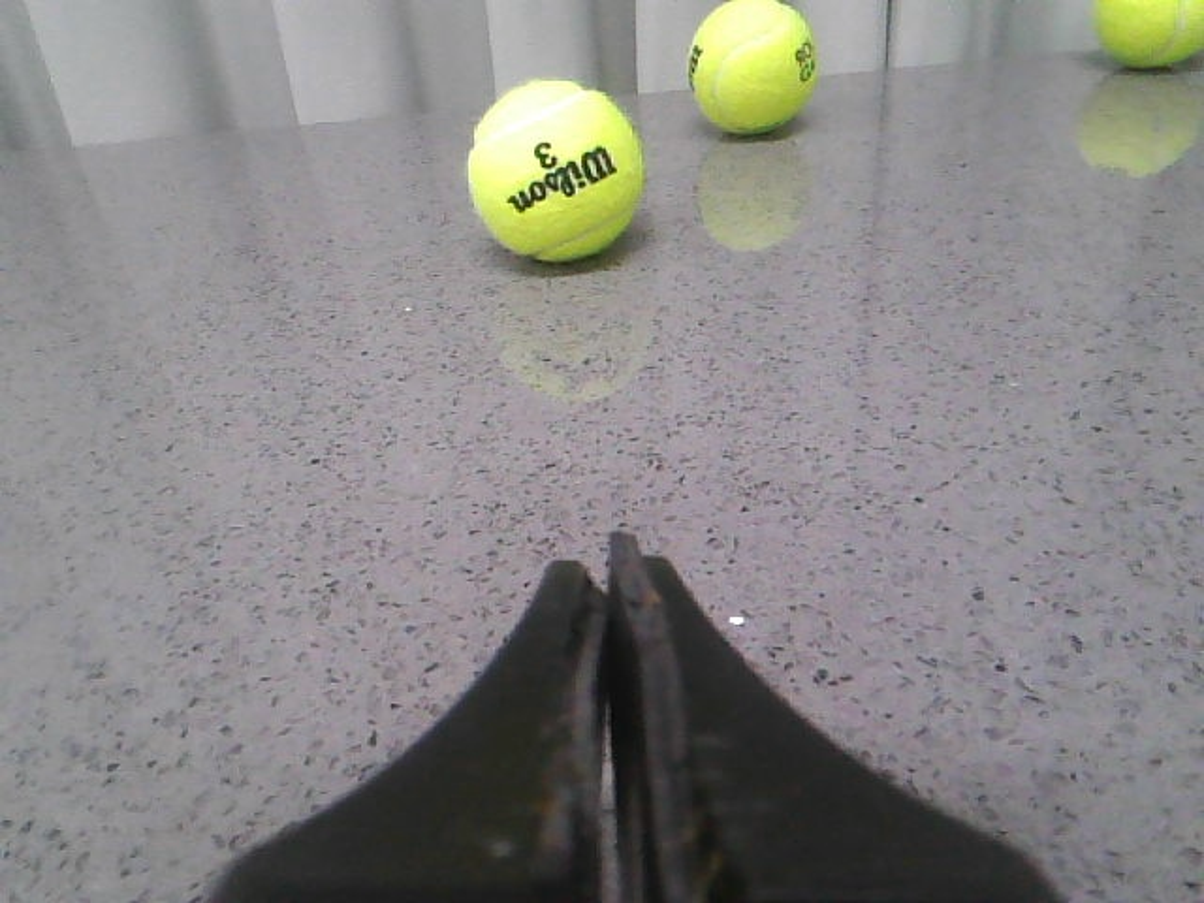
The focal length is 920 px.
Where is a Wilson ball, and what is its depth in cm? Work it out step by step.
Pixel: (557, 170)
Edges: (534, 256), (577, 85)
Span in the image = √((577 − 534)² + (256 − 85)²) = 176 px
Physical span ≈ 6.5 cm
Depth = focal length × physical span / span in the image = 920 × 6.5 / 176 = 34.0 cm
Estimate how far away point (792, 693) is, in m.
0.174
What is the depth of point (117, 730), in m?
0.182
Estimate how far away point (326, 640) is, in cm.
19.8
